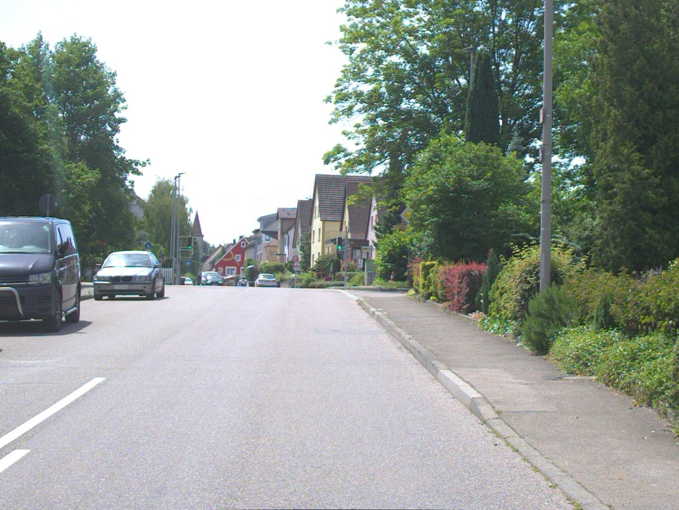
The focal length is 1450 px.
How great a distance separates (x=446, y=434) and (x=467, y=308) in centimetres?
1710

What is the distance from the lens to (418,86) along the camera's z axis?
209ft

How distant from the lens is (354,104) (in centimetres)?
6466

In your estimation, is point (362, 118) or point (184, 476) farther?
point (362, 118)

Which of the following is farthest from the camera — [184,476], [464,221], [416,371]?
[464,221]

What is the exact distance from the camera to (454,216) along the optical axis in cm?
3833

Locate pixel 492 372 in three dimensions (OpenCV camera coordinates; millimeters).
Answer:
(1716, 1303, 16299)

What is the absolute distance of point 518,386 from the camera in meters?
14.4

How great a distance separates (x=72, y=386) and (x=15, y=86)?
40514mm

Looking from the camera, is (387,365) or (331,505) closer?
(331,505)

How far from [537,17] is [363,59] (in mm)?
8973

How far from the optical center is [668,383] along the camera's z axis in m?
12.4

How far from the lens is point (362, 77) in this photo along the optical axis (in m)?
65.8

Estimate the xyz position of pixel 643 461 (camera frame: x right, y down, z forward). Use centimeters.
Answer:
(213, 144, 1020)

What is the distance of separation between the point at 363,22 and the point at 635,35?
21554 mm

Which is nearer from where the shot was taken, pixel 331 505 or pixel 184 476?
pixel 331 505

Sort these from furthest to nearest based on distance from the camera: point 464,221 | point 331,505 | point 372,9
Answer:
point 372,9, point 464,221, point 331,505

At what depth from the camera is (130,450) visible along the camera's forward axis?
405 inches

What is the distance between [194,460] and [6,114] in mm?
44197

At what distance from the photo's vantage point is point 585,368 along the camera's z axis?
15715mm

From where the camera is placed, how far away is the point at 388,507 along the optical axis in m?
8.20

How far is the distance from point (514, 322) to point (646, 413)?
32.0ft

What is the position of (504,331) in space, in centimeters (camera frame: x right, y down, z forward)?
(254, 117, 2238)
